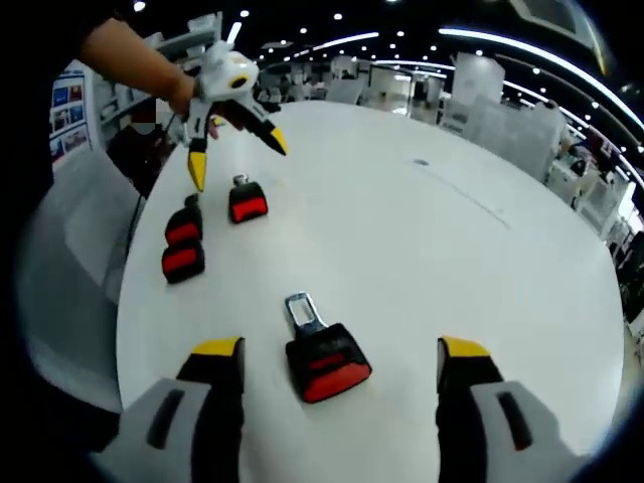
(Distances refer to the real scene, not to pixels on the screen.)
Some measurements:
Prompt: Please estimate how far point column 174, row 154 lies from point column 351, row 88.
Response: My estimate is 53.9 inches.

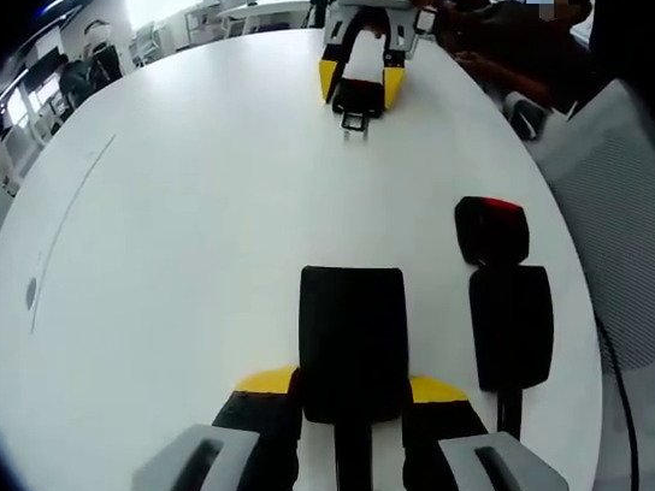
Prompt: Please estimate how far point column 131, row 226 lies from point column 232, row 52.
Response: My estimate is 16.6 inches.

